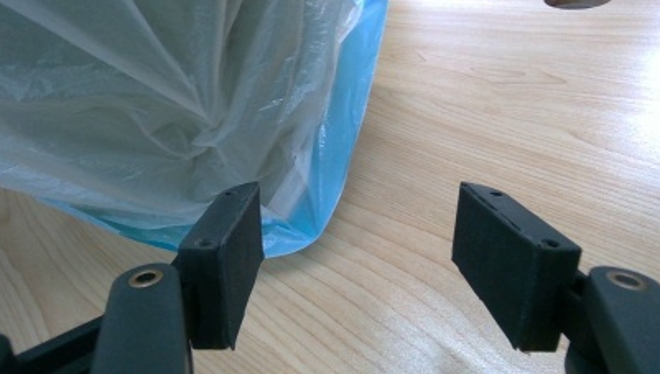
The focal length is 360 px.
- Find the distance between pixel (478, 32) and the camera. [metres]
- 0.298 metres
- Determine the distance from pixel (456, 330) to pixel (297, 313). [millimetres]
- 67 millimetres
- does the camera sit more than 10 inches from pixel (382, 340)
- No
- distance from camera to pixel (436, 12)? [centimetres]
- 34.1 centimetres
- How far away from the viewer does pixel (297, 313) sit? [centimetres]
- 15.9 centimetres
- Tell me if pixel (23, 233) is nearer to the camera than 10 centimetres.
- No
